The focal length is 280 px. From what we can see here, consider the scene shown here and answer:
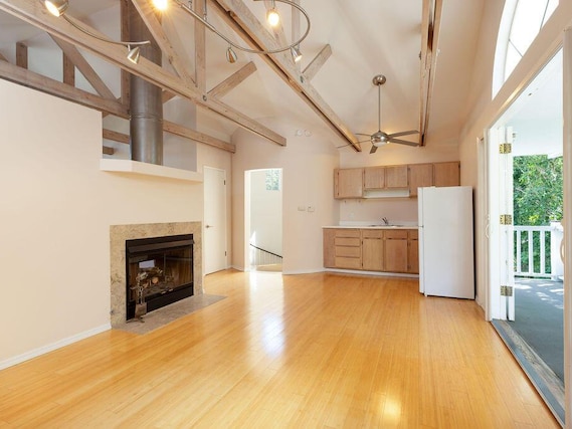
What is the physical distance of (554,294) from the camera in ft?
13.2

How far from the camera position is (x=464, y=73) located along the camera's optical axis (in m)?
4.09

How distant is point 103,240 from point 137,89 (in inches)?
75.3

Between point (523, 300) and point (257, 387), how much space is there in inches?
154

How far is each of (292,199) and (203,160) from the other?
196 cm

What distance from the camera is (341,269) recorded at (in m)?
5.92

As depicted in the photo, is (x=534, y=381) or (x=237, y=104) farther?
(x=237, y=104)

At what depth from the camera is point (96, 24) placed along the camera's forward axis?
4065 mm

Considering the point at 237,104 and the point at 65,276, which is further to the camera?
the point at 237,104

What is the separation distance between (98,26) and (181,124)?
1.89 m

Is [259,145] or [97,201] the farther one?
[259,145]

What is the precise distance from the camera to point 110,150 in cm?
593

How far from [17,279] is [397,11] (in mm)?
4966

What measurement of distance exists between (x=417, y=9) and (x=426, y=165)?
2.78 m

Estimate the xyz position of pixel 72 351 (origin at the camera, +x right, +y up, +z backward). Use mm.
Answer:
(-1954, -1258, -2681)

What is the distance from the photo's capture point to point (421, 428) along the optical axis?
1.57 m

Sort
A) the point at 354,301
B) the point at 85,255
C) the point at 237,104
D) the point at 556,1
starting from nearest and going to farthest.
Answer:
the point at 556,1
the point at 85,255
the point at 354,301
the point at 237,104

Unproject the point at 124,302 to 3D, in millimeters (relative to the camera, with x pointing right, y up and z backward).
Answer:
(-1873, -1029, -3362)

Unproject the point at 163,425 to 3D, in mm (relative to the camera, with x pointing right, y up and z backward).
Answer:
(-710, -1230, -1674)

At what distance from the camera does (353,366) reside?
7.45 ft

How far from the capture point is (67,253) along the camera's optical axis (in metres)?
2.84

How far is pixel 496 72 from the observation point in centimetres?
288

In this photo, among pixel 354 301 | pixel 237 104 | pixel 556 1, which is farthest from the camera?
pixel 237 104
